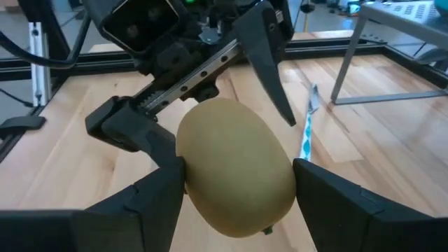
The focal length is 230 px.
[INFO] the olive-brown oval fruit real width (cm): 4.6
